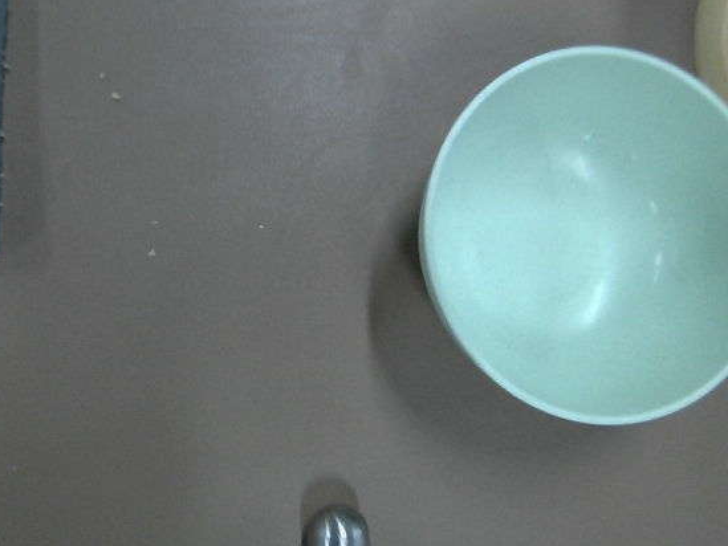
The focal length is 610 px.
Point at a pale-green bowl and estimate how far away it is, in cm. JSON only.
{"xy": [573, 228], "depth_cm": 27.4}
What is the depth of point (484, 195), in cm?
26.9
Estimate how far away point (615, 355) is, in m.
0.25
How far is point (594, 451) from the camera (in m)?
0.27
